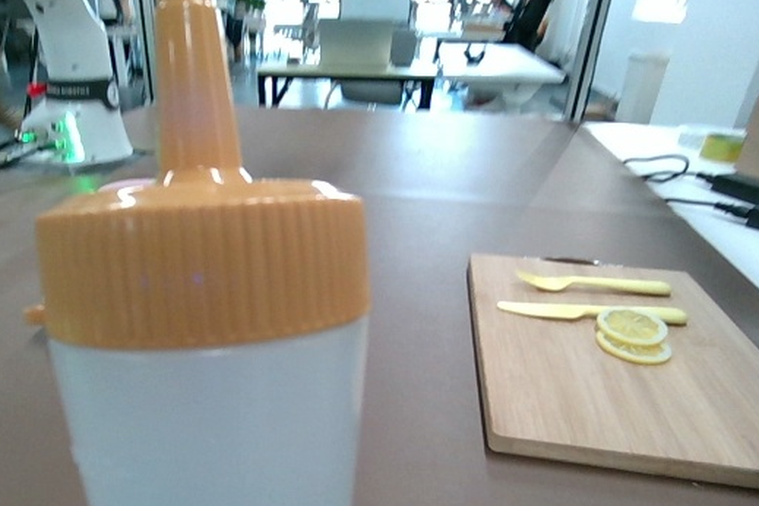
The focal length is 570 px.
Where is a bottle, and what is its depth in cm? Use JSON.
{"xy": [206, 290], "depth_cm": 7.0}
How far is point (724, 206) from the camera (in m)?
0.856
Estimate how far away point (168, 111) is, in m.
0.086
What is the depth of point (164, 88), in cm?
8.6
